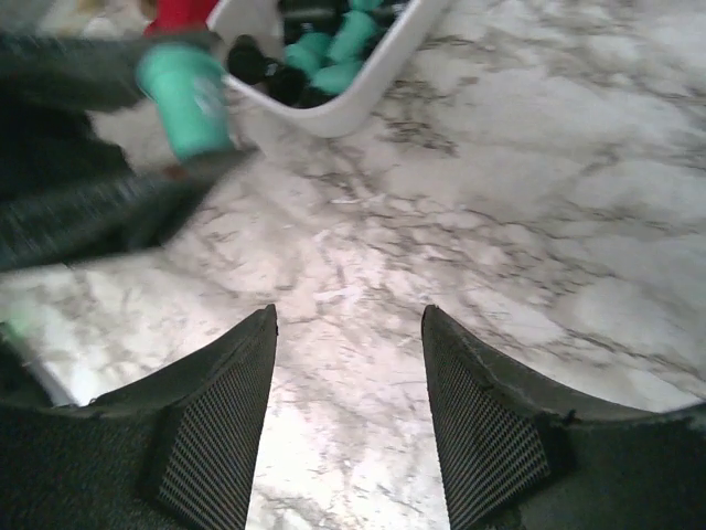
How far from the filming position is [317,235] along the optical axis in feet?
1.235

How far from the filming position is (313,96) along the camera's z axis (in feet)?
1.187

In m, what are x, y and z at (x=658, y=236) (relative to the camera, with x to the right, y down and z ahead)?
(0.217, -0.022, 0.307)

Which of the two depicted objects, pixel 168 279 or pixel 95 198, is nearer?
pixel 95 198

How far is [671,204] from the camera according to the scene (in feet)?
1.014

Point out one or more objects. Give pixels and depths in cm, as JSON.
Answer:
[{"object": "basket", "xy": [364, 93], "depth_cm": 34.2}, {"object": "held capsule", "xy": [182, 83], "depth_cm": 17.8}]

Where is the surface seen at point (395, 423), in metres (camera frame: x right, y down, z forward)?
(0.030, 0.118, 0.329)

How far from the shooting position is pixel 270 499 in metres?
0.341

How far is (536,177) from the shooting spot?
1.109ft

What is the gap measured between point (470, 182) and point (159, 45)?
0.813ft

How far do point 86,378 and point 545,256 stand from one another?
1.401ft

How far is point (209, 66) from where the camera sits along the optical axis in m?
0.183

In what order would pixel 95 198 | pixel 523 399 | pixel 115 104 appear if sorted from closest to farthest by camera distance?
pixel 523 399
pixel 95 198
pixel 115 104

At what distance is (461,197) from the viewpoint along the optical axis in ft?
1.150

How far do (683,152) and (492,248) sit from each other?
6.00 inches

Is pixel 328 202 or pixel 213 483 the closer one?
pixel 213 483

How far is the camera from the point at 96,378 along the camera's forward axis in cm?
41.0

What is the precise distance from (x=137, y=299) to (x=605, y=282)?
40.3 centimetres
